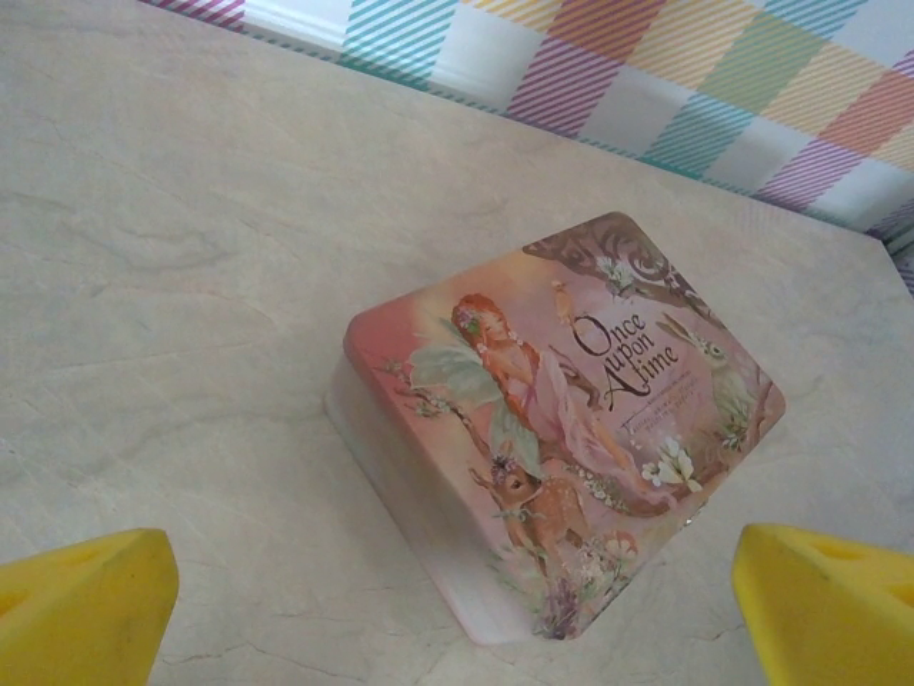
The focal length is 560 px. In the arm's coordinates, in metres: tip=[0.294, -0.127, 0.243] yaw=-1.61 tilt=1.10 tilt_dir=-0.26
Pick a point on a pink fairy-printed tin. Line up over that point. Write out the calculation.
Pink fairy-printed tin: at (557, 430)
Where the gripper would land: (270, 666)
Offset right in the picture: about 0.115 m
Offset up in the picture: about 0.103 m
Picture right, in the arm's axes = (cos(yaw), sin(yaw)) = (cos(-1.61), sin(-1.61)) = (-0.039, -0.999)
Picture up, in the arm's axes = (-sin(yaw), cos(yaw)) = (0.999, -0.039)
Move = offset right * picture right + offset up * picture up = 0.115 * (-0.039, -0.999) + 0.103 * (0.999, -0.039) = (0.098, -0.119) m
Goal = tip + move = (0.294, -0.127) + (0.098, -0.119) = (0.392, -0.246) m
Distance to move = sqrt(0.098^2 + (-0.119)^2) = 0.154 m
Already lined up (within 0.02 m)? 0.154 >= 0.02, so no
